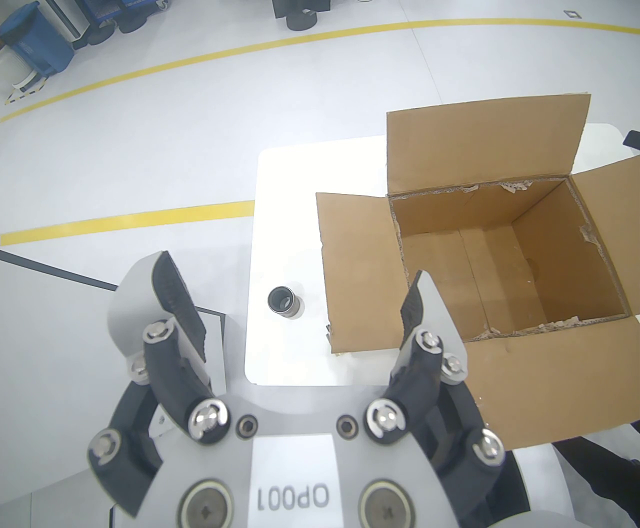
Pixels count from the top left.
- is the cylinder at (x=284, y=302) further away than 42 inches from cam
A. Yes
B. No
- B.
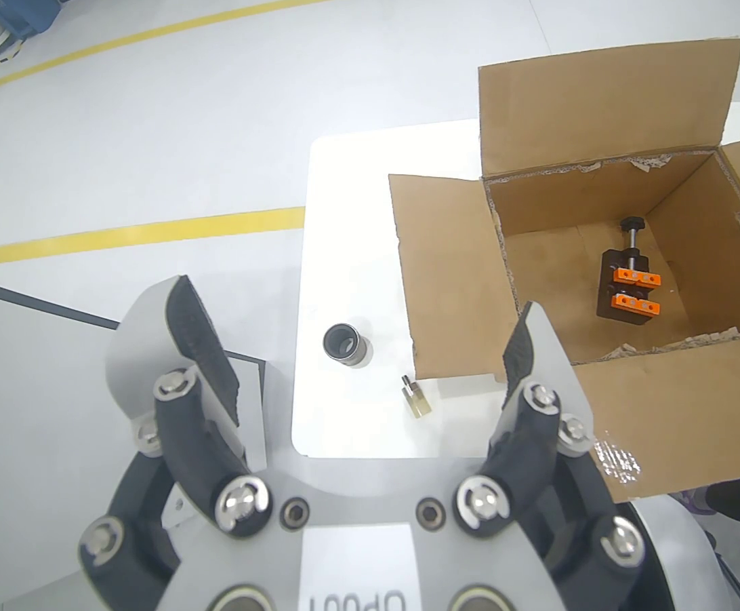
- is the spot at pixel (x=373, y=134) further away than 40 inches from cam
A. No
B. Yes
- A.
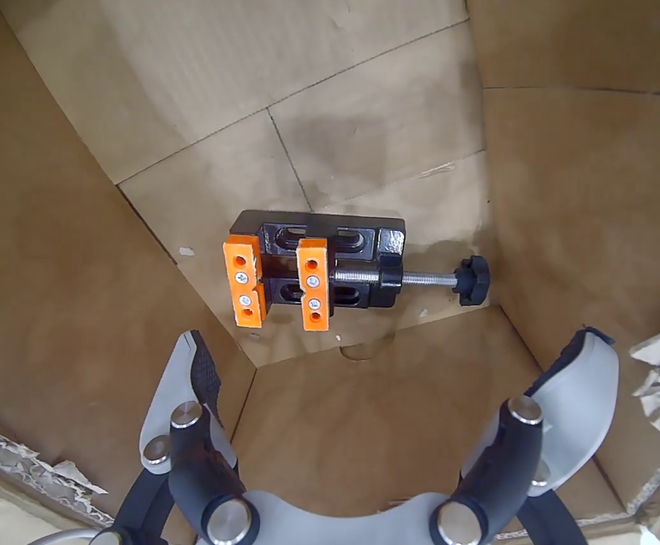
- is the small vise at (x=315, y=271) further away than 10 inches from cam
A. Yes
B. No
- B.
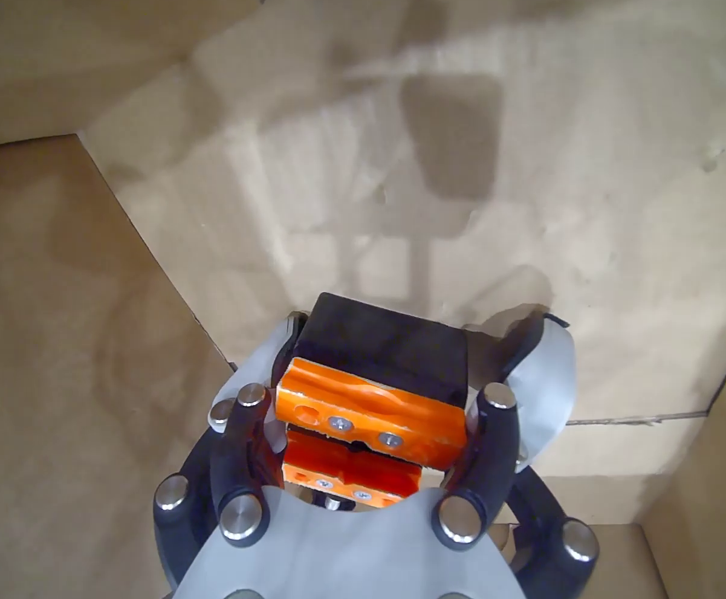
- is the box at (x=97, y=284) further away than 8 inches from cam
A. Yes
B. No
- B.
